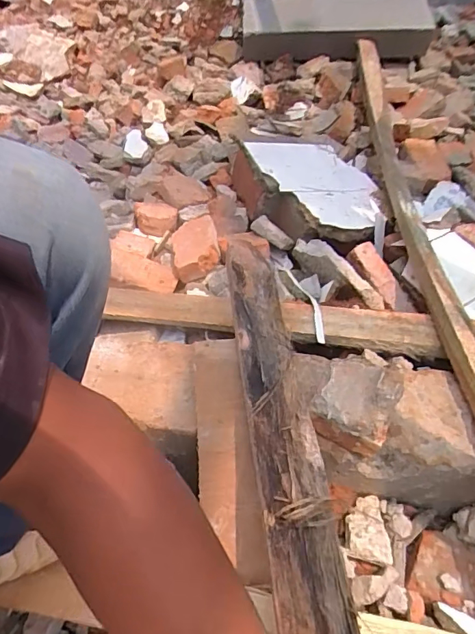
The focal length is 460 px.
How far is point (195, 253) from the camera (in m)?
0.872
